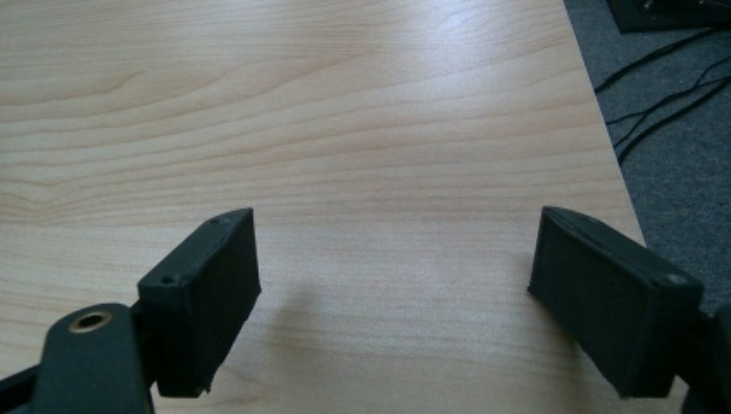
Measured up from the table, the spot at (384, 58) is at 0mm.
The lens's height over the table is 106mm.
